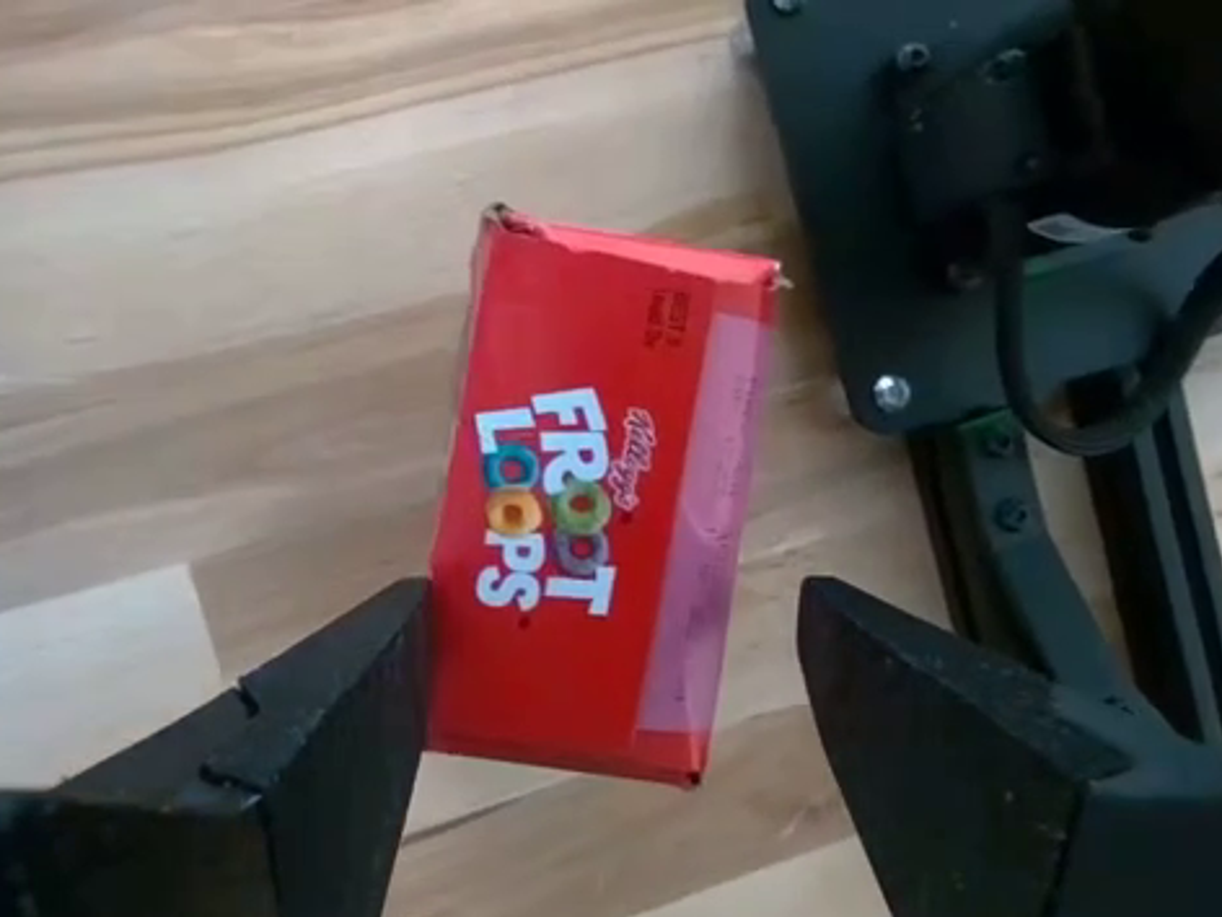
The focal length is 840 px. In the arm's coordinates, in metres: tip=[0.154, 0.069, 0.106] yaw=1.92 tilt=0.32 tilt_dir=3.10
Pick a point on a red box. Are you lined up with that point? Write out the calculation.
Red box: pixel (596, 490)
Where the gripper would land: (629, 609)
Offset right in the image ≈ -0.005 m
Offset up in the image ≈ 0.016 m
Image right, in the arm's axes = (cos(yaw), sin(yaw)) = (cos(1.92), sin(1.92)) = (-0.342, 0.940)
Image up, in the arm's axes = (-sin(yaw), cos(yaw)) = (-0.940, -0.342)
Move = offset right × image right + offset up × image up = -0.005 × (-0.342, 0.940) + 0.016 × (-0.940, -0.342) = (-0.013, -0.010) m
Goal = tip + move = (0.154, 0.069) + (-0.013, -0.010) = (0.141, 0.059) m
Distance to move = √((-0.013)² + (-0.010)²) = 0.016 m
Lined up (within 0.02 m)? 0.016 < 0.02, so yes
